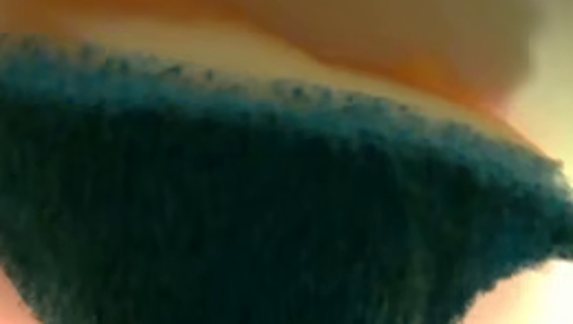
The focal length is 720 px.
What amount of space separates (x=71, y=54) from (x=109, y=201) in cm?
1.6

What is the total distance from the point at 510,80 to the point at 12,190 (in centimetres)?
5.8

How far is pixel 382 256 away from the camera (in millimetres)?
65

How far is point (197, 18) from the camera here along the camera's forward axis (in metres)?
0.076

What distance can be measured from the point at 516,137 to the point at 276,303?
4.1 cm

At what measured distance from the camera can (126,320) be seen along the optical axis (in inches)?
2.67

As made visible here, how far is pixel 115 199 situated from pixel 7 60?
0.020m

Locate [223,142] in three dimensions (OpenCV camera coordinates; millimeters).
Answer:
(-6, -2, 65)

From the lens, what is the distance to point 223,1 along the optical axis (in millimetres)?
77

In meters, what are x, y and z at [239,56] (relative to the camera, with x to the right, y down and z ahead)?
(-0.005, -0.011, 0.074)

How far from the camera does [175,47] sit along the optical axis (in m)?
0.073

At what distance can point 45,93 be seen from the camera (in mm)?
70

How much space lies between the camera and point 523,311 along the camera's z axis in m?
0.099

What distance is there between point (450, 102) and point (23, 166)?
0.048m

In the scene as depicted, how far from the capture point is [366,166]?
0.065 metres

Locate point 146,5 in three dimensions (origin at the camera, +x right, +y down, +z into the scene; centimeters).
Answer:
(-1.5, -1.6, 7.5)

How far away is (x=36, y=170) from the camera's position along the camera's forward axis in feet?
0.234
